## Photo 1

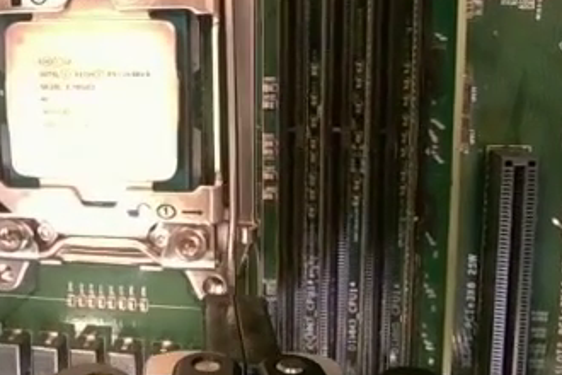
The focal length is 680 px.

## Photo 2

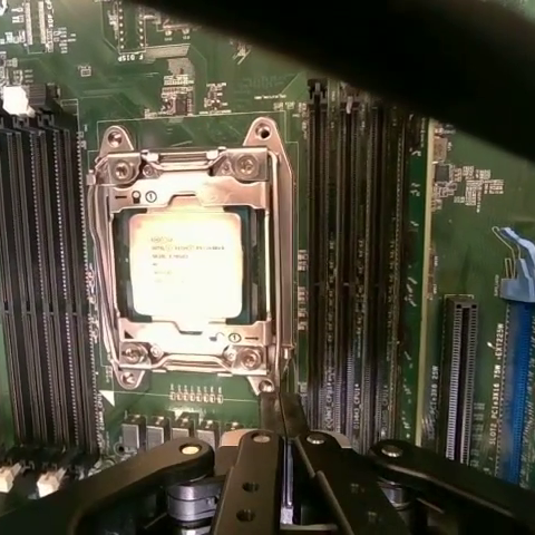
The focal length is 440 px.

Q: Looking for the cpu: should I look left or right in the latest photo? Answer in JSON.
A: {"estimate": "left"}
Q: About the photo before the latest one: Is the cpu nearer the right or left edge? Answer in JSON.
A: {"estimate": "left"}
